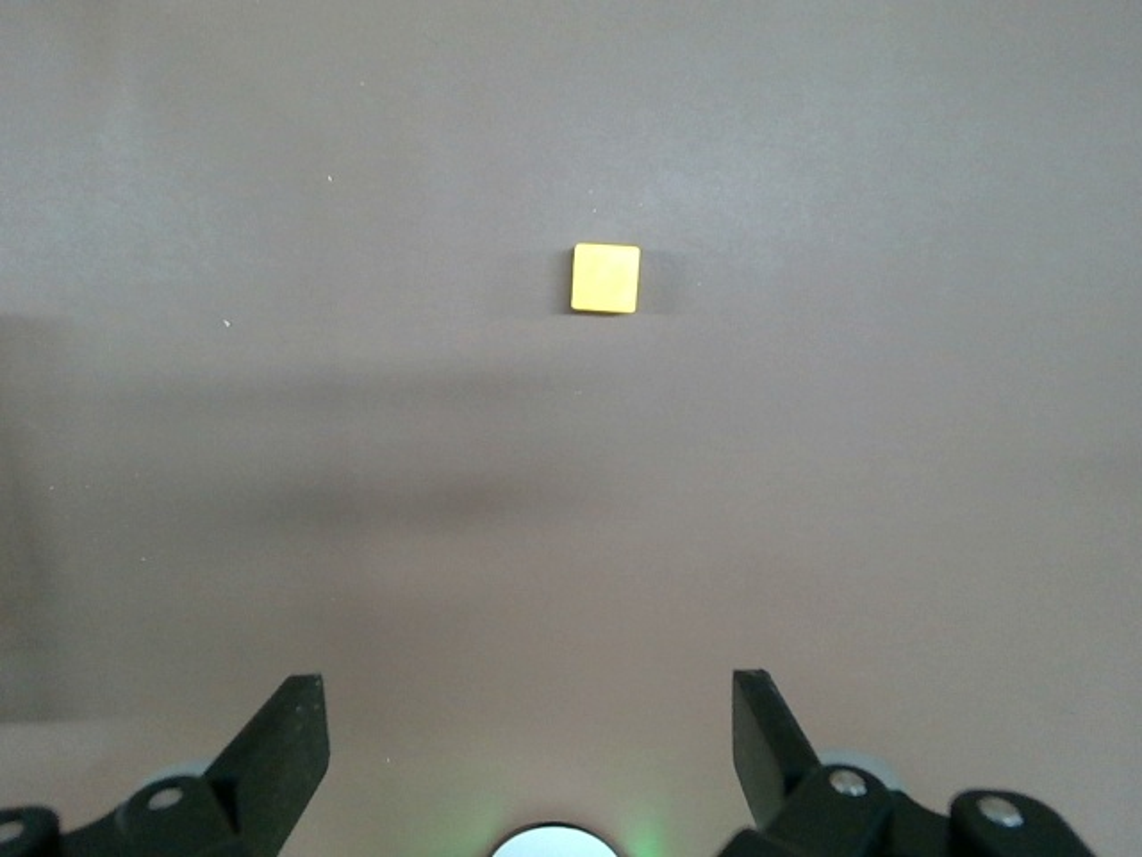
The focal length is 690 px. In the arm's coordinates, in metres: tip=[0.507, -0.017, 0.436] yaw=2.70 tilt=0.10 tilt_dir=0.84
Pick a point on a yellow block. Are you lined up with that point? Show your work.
Yellow block: pixel (604, 272)
Where the gripper would land: (572, 392)
Offset right in the image ~ 0.026 m
Offset up in the image ~ 0.100 m
Image right, in the arm's axes = (cos(yaw), sin(yaw)) = (cos(2.70), sin(2.70)) = (-0.904, 0.427)
Image up, in the arm's axes = (-sin(yaw), cos(yaw)) = (-0.427, -0.904)
Move = offset right * image right + offset up * image up = 0.026 * (-0.904, 0.427) + 0.100 * (-0.427, -0.904) = (-0.066, -0.079) m
Target = tip + move = (0.507, -0.017) + (-0.066, -0.079) = (0.441, -0.096) m
Length of the move = sqrt((-0.066)**2 + (-0.079)**2) = 0.103 m
Lined up (within 0.02 m)? 0.103 >= 0.02, so no
